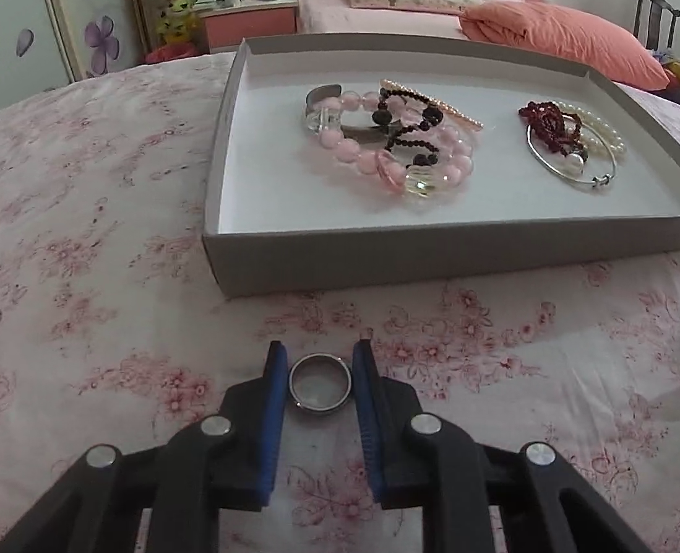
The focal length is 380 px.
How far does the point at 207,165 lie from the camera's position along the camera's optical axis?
0.641ft

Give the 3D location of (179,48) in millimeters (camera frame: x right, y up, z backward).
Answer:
(-793, 1135, -1527)

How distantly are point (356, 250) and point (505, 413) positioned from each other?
3.09 inches

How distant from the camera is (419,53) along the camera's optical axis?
26.0cm

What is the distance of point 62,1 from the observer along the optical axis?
0.80m

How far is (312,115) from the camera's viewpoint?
0.20 meters

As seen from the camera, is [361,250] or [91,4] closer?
[361,250]

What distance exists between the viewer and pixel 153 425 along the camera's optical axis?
0.365ft

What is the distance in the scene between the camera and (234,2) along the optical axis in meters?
1.42

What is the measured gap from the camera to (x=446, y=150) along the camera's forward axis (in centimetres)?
19.4

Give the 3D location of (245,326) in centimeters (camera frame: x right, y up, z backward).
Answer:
(-3.5, -1.8, -13.7)

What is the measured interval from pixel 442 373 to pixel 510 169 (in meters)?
0.14

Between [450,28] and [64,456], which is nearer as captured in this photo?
[64,456]

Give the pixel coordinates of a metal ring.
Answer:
(320, 383)

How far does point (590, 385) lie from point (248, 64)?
28.9cm

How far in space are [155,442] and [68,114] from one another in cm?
29.3

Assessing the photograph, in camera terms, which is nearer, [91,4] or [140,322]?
[140,322]

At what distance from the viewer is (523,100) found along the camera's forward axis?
0.26 metres
